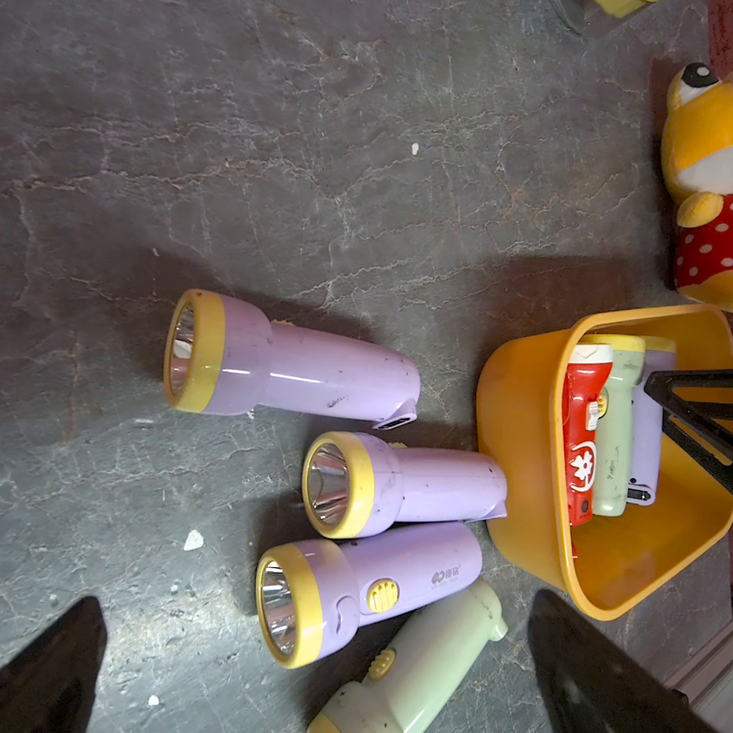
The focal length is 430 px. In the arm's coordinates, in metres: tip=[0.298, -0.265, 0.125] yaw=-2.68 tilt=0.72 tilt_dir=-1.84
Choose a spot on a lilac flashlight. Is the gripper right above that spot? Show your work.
Lilac flashlight: at (243, 361)
Going straight down, the gripper lands at: (191, 504)
Gap right in the image ≈ 0.007 m
Gap up in the image ≈ 0.058 m
Image right, in the arm's axes = (cos(yaw), sin(yaw)) = (cos(-2.68), sin(-2.68)) = (-0.895, -0.445)
Image up, in the arm's axes = (-sin(yaw), cos(yaw)) = (0.445, -0.895)
Move = gap right * image right + gap up * image up = 0.007 * (-0.895, -0.445) + 0.058 * (0.445, -0.895) = (0.020, -0.055) m
New position = tip + move = (0.298, -0.265) + (0.020, -0.055) = (0.318, -0.320) m
Distance to move = sqrt(0.020^2 + (-0.055)^2) = 0.059 m
Lined up (within 0.02 m)? 0.059 >= 0.02, so no
